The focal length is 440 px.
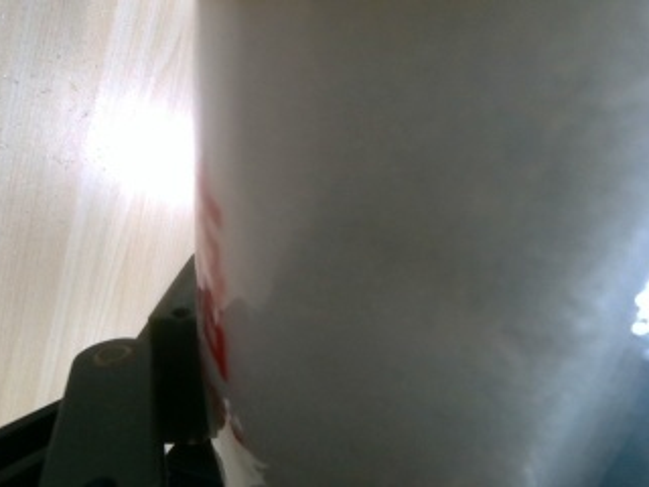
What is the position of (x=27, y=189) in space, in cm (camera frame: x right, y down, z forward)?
(-12.2, -2.2, 17.4)

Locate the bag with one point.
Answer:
(443,244)

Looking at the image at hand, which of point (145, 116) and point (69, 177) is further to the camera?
point (145, 116)

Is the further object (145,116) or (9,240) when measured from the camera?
(145,116)

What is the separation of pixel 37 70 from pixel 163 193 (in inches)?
5.73

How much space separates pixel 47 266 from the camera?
0.20 metres

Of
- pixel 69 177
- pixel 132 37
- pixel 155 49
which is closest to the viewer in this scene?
pixel 69 177

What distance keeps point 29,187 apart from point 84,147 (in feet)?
0.12

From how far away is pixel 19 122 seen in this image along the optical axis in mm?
162

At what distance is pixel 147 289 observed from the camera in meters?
0.32

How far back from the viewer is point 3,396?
190 mm

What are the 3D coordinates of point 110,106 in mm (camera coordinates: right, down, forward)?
(-109, -70, 219)

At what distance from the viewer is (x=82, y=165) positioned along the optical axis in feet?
0.68

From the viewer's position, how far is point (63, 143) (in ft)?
0.62

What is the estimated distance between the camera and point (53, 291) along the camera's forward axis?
208 millimetres

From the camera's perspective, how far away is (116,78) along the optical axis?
0.22 metres

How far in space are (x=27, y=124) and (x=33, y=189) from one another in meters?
0.03

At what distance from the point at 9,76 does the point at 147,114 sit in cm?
10.8
